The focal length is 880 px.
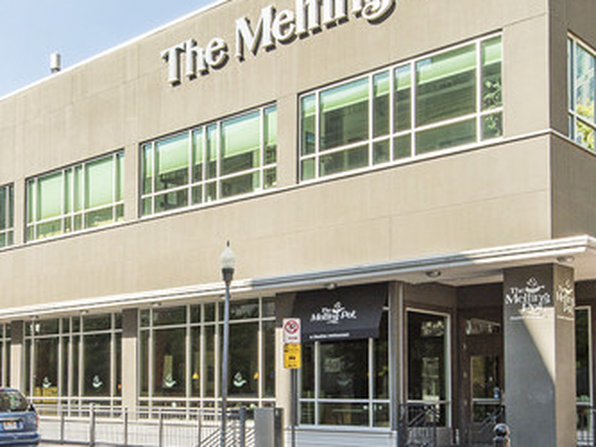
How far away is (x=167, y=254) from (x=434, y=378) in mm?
8170

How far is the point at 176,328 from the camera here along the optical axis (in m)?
24.5

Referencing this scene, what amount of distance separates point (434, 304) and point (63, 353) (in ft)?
41.9

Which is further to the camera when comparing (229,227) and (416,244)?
(229,227)

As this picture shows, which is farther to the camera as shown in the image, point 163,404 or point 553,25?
point 163,404

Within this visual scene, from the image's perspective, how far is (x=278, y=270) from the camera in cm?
2176

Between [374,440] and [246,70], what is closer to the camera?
[374,440]

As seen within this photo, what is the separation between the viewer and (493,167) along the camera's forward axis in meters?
18.6

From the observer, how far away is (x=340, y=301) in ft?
67.8

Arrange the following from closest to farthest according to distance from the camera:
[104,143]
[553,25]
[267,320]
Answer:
[553,25] < [267,320] < [104,143]

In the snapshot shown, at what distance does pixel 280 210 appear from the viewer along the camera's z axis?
868 inches

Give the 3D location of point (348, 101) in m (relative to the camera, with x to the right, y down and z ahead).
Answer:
(1.09, -2.78, 21.47)

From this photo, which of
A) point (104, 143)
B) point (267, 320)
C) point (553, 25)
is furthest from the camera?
point (104, 143)

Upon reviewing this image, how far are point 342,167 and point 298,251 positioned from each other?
7.24 ft

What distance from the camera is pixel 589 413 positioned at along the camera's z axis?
758 inches

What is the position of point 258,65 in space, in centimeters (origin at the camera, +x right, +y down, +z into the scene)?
(-108, -398, 2343)

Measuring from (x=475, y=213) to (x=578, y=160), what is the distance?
2.25 metres

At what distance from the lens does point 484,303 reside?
2144cm

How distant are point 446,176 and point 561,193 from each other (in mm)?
2351

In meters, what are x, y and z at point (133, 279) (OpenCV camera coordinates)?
(-4.79, 1.63, 25.32)

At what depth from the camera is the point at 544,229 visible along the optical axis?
57.4 feet

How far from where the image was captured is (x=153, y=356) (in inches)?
984

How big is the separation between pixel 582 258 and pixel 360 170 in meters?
5.24
